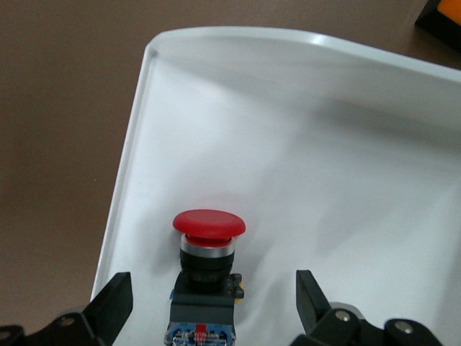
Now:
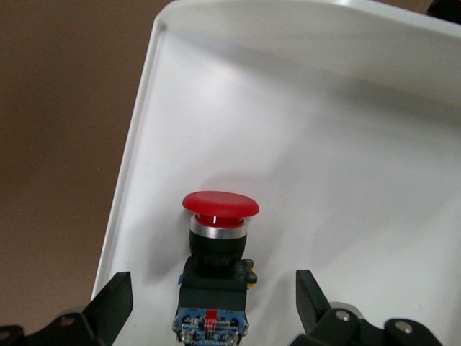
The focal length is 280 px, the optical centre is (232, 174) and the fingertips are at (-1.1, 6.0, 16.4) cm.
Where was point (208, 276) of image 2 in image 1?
[197, 291]
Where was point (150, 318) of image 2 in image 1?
[145, 328]
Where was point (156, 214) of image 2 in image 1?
[150, 231]
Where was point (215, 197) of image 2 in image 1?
[203, 218]
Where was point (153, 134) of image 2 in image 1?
[146, 156]
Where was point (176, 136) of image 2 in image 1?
[168, 158]
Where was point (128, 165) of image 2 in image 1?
[122, 185]
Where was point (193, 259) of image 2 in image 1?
[183, 276]
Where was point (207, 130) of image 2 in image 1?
[197, 151]
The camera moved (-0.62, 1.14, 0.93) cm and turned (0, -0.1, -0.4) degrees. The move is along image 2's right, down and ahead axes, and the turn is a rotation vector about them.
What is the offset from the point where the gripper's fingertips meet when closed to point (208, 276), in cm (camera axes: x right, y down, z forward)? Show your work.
Same point in image 1: (197, 291)
Lens distortion: small
With the camera's turn undone = (197, 291) rotated by (0, 0.1, 0.4) degrees = (197, 291)
Parallax in y = 291 - 276 = 15 px
Pixels from centre = 291 - 174 = 117 px
Depth = (focal length × move down - pixels from centre × move ahead) / parallax = (280 × 1.14 - 117 × 0.93) / 15 = (319.2 - 108.81) / 15 = 210.39 / 15 = 14.0 cm
Right of the camera = (x - centre x) × depth / focal length = (208 - 232) × 14.0 / 280 = -1.2 cm
Down from the camera = (y - centre y) × depth / focal length = (276 - 174) × 14.0 / 280 = 5.1 cm
From the fingertips = (right, down, depth) - fingertips = (-1.2, 5.1, 14.0) - (-1.1, 6.0, 16.4) = (-0.1, -0.9, -2.4) cm
Between the fingers? maybe
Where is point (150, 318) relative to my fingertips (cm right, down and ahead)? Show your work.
Same point in image 1: (145, 328)
Lens distortion: small
With the camera's turn undone = (145, 328) rotated by (0, 0.1, 0.4) degrees = (144, 327)
Parallax in y = 327 - 318 = 9 px, too small to triangulate
Estimated depth ≈ 17.1 cm
Right of the camera = (x - centre x) × depth / focal length = (150 - 232) × 17.1 / 280 = -5.0 cm
Down from the camera = (y - centre y) × depth / focal length = (318 - 174) × 17.1 / 280 = 8.8 cm
From the fingertips = (right, down, depth) - fingertips = (-5.0, 8.8, 17.1) - (-1.1, 6.0, 16.4) = (-3.9, 2.8, 0.7) cm
Between the fingers? no
